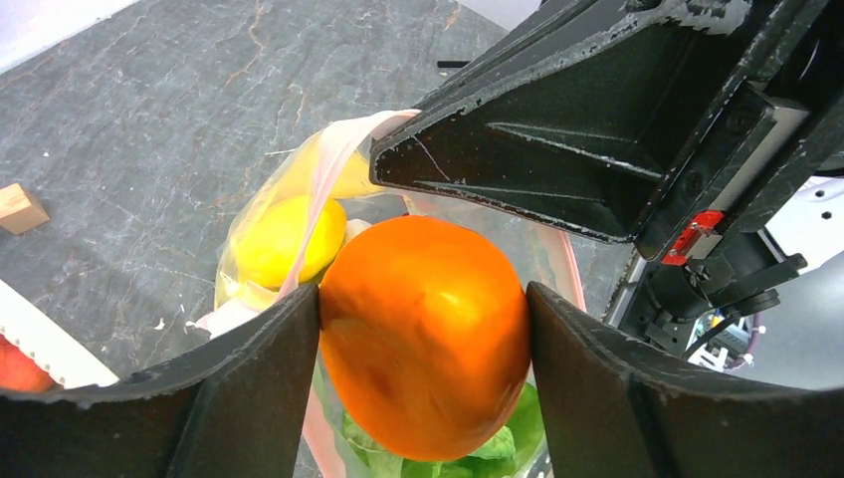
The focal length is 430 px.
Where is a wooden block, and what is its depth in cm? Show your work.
Pixel: (25, 216)
Endpoints: (7, 186), (29, 229)
Span in the image = √((29 - 7)² + (229 - 186)²) = 48 px
True span ≈ 4.2 cm
Distance from the camera = focal length × true span / span in the image = 430 × 4.2 / 48 = 37.6 cm
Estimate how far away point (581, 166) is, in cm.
12.4
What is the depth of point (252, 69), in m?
0.538
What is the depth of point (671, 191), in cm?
11.4
